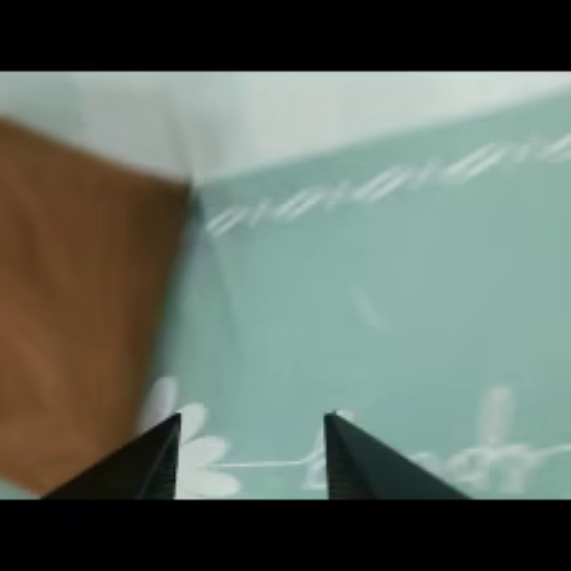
Query: Measure the straight-line distance from the point at column 187, row 164 to the point at column 149, row 103. I need it in metres.
Result: 0.03
Query: So how far is the point at column 340, row 268 from the point at column 164, row 304, in metres?
Result: 0.09
Query: Say the depth of the point at column 164, row 304. I need it in metres.
Result: 0.28
Query: Where along the depth axis is the point at column 360, row 360, counting from the camera, in metres?
Result: 0.25
Query: the depth at the point at column 340, row 268, in metres?
Result: 0.24
Query: What's the camera's distance to the point at column 319, row 434, in metres?
Result: 0.27
